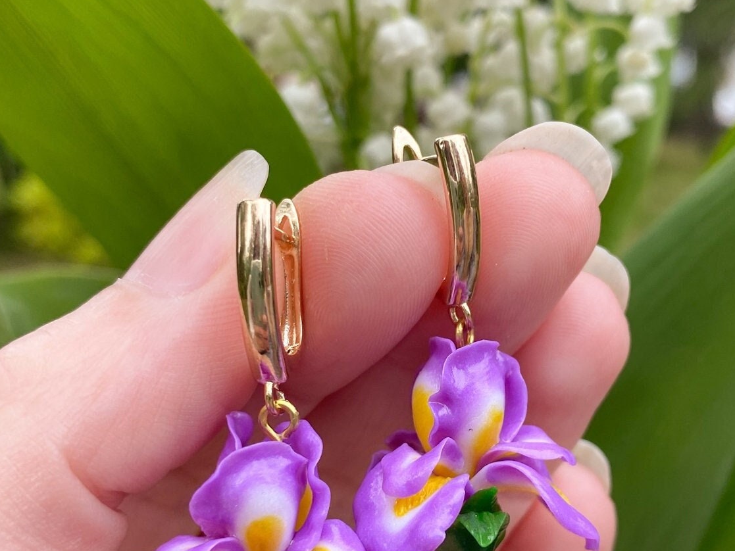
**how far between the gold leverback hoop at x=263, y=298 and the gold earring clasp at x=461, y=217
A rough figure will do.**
2 cm

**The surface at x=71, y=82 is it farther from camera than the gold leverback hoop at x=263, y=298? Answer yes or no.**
Yes

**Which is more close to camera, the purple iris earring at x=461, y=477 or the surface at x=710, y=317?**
The purple iris earring at x=461, y=477

